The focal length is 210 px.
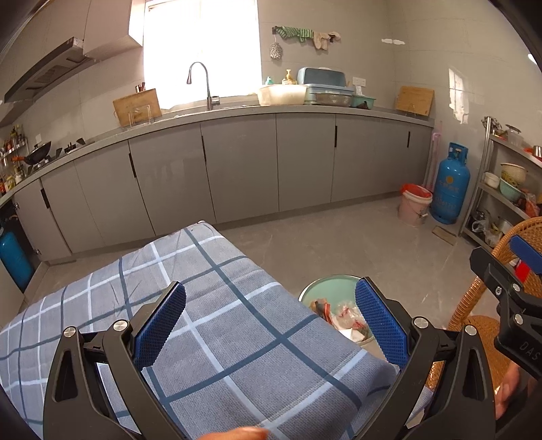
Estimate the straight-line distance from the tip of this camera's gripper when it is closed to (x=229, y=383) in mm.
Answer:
220

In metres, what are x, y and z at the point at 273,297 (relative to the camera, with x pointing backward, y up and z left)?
(-0.359, -0.136, -0.010)

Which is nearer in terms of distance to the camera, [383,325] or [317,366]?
[383,325]

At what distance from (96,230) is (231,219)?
3.201 ft

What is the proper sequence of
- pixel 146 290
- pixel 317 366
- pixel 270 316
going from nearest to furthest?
1. pixel 317 366
2. pixel 270 316
3. pixel 146 290

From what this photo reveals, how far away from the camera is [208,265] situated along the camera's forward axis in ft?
1.417

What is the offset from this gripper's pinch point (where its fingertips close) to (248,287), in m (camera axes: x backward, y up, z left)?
(-0.250, -0.089, 0.037)

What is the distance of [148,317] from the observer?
7.2cm

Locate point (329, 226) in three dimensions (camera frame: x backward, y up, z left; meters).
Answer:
(-1.386, -0.034, -0.412)

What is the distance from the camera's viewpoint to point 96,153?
33.62 inches

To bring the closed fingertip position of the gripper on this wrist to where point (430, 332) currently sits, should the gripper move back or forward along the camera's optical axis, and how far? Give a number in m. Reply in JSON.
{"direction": "back", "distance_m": 0.077}

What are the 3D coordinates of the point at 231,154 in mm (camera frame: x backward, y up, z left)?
(-1131, 384, 207)

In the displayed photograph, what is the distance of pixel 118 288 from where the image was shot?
0.358m

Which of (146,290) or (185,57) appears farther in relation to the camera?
(185,57)

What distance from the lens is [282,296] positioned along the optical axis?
1.183ft

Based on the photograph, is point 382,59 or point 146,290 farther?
point 382,59

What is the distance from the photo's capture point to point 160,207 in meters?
1.154

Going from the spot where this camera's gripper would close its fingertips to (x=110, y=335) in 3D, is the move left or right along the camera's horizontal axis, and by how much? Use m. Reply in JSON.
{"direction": "left", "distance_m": 0.060}

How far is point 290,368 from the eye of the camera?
0.243 m

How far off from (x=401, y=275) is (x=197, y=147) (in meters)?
1.330

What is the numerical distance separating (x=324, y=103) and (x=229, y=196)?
0.878 m

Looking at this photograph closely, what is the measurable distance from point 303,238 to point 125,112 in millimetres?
1569

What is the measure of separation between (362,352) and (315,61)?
78.41 inches

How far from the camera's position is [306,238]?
50.99 inches

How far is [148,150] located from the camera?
96.6 cm

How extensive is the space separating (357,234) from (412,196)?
49.6 centimetres

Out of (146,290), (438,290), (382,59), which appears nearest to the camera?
(146,290)
